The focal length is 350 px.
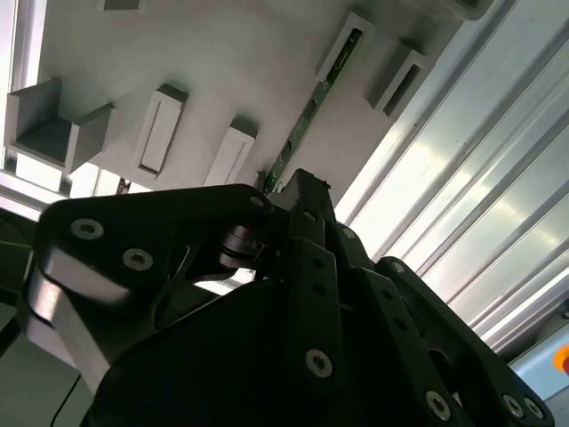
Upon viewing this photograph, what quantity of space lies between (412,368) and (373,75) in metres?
0.175

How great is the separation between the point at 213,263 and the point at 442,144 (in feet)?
0.610

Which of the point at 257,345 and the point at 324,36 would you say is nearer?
the point at 257,345

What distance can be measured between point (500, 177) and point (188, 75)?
218mm

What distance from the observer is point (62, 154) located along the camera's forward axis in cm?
20.6

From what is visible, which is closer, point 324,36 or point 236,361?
point 236,361

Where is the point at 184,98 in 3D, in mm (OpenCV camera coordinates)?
(-59, -68, 211)

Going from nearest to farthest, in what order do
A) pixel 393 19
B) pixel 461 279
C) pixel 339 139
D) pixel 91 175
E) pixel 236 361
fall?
1. pixel 236 361
2. pixel 393 19
3. pixel 339 139
4. pixel 91 175
5. pixel 461 279

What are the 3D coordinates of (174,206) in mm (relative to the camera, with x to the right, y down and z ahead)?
(-29, -1, 95)

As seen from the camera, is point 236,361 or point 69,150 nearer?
point 236,361

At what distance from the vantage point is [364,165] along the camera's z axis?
9.53 inches

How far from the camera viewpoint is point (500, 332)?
12.60 inches

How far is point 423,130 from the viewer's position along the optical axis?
0.227 metres

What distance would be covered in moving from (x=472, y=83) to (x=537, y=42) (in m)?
0.038

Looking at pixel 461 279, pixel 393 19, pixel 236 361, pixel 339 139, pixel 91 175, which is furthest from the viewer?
pixel 461 279

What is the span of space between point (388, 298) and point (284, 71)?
0.155 meters

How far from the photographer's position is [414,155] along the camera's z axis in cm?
23.6

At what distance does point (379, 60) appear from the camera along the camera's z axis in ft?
0.655

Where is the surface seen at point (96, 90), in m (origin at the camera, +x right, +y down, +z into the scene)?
(-0.116, -0.075, 0.216)

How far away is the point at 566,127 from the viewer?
0.222 meters

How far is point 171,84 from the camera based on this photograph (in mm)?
212

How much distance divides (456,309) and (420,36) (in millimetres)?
229

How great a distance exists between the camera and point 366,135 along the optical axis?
0.224 meters
